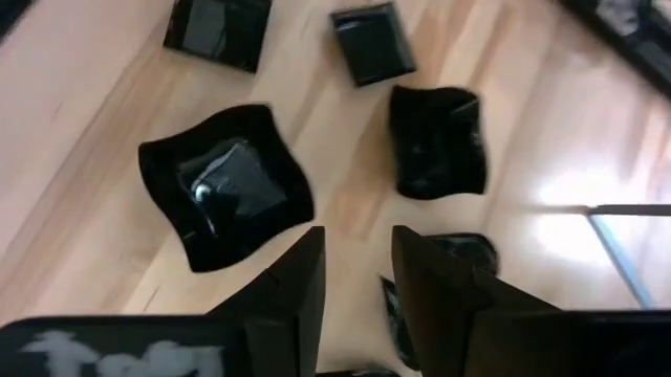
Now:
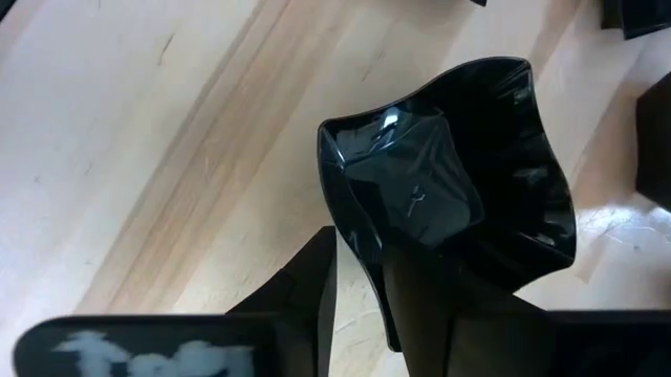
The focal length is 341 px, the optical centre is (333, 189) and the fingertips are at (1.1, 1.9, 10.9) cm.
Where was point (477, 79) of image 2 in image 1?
[241, 117]
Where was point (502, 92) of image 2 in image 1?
[259, 126]
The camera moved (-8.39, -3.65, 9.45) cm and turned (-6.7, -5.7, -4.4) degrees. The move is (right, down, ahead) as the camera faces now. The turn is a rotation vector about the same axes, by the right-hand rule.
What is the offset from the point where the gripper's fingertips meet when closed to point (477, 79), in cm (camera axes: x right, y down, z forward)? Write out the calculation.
In image 1: (241, 117)
Lens distortion: small
With the camera's turn undone = (241, 117) rotated by (6.7, 5.7, 4.4) degrees = (281, 70)
Parallax in x = 281 − 477 = -196 px
Pixels from centre = 281 − 333 = -52 px
Depth = (focal length × move right − pixels from centre × move ahead) / parallax = (341 × (-8.39) − (-52) × 9.45) / (-196) = (-2860.99 − (-491.4)) / (-196) = -2369.59 / (-196) = 12.1 cm
Right of the camera = (x − centre x) × depth / focal length = (477 − 333) × 12.1 / 341 = 5.1 cm
Down from the camera = (y − centre y) × depth / focal length = (79 − 189) × 12.1 / 341 = -3.9 cm
From the fingertips = (right, down, depth) − fingertips = (5.1, -3.9, 12.1) − (1.1, 1.9, 10.9) = (4.0, -5.8, 1.2) cm
Is that point where the fingertips would close? no
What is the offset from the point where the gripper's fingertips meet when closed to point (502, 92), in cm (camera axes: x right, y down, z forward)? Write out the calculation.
In image 1: (259, 126)
Lens distortion: small
With the camera's turn undone = (259, 126) rotated by (6.7, 5.7, 4.4) degrees = (299, 81)
Parallax in x = 299 − 502 = -203 px
Pixels from centre = 299 − 333 = -34 px
Depth = (focal length × move right − pixels from centre × move ahead) / parallax = (341 × (-8.39) − (-34) × 9.45) / (-203) = (-2860.99 − (-321.3)) / (-203) = -2539.69 / (-203) = 12.5 cm
Right of the camera = (x − centre x) × depth / focal length = (502 − 333) × 12.5 / 341 = 6.2 cm
Down from the camera = (y − centre y) × depth / focal length = (92 − 189) × 12.5 / 341 = -3.6 cm
From the fingertips = (right, down, depth) − fingertips = (6.2, -3.6, 12.5) − (1.1, 1.9, 10.9) = (5.1, -5.5, 1.6) cm
Is that point where the fingertips would close? no
